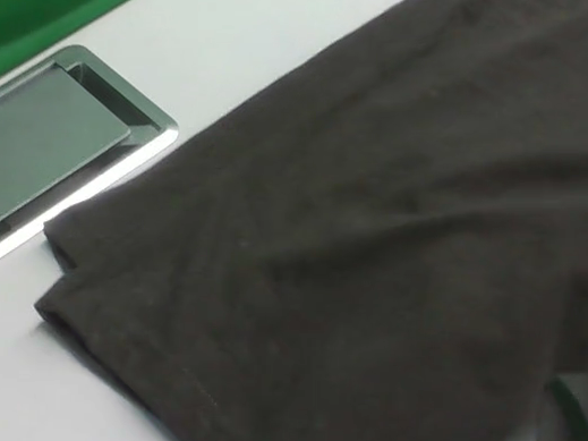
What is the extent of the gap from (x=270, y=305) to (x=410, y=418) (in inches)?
3.49

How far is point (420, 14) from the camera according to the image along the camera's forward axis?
2.018 feet

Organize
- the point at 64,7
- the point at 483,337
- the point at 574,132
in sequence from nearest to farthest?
the point at 483,337 → the point at 574,132 → the point at 64,7

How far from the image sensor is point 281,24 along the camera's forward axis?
24.81 inches

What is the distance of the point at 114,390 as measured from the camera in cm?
47.8

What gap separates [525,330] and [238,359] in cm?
13.2

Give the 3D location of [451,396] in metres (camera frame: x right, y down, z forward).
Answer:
(0.069, 0.077, 0.457)

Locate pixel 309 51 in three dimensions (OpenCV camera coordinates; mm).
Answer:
(9, -101, 611)

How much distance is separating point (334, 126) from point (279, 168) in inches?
1.65

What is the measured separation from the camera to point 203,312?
0.498 meters

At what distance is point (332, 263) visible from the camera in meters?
0.508

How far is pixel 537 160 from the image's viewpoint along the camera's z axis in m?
0.534

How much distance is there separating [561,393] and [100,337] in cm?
40.1

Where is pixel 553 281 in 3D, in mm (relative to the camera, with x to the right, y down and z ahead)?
(122, 29, 490)

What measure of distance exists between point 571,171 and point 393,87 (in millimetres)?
110

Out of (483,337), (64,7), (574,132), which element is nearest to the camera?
(483,337)

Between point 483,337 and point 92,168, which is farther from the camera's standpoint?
point 92,168

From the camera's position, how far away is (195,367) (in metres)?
0.480

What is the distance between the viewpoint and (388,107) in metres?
0.571

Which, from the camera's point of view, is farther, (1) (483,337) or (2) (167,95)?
(2) (167,95)

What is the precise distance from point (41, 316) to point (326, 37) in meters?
0.241

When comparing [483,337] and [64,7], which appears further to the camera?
[64,7]

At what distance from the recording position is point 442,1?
619 millimetres
